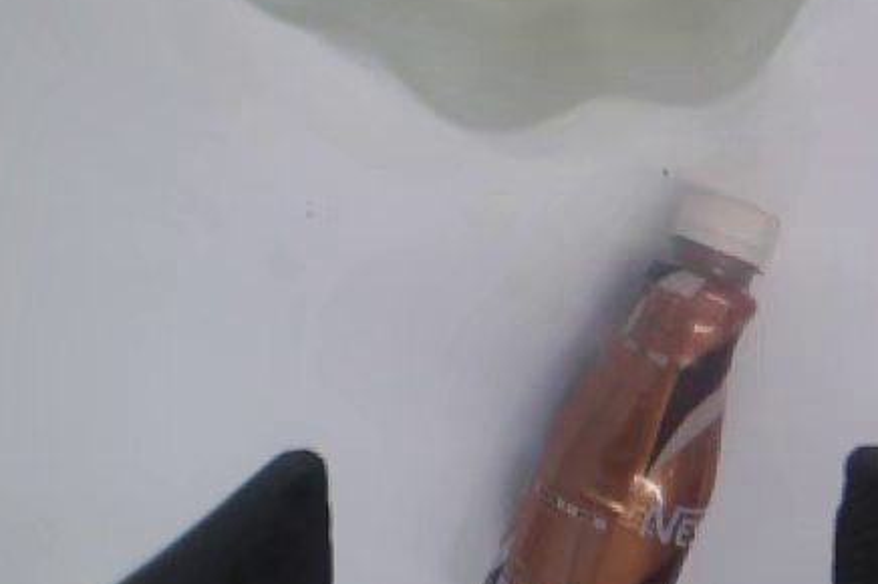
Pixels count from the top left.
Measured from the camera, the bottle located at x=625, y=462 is 300 mm away.
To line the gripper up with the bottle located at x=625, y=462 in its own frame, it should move 15 mm right and 92 mm down.
